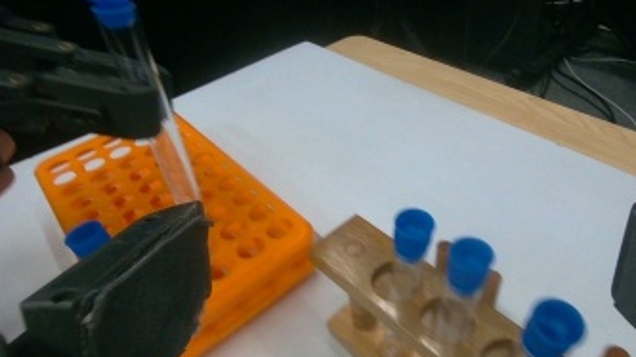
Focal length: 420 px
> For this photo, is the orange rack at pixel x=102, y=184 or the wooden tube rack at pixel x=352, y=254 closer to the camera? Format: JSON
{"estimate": "wooden tube rack"}
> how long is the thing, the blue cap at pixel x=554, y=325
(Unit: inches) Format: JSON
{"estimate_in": 0.8}
